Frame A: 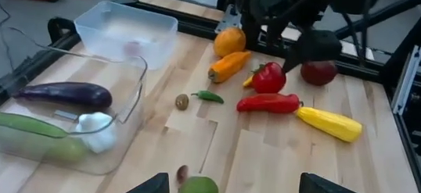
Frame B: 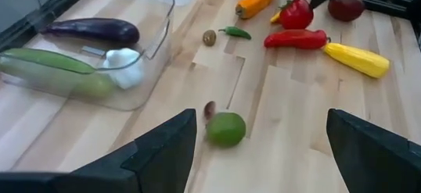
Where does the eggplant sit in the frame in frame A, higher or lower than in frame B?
Lower.
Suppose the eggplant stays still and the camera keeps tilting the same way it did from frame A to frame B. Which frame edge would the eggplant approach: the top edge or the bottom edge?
The top edge.
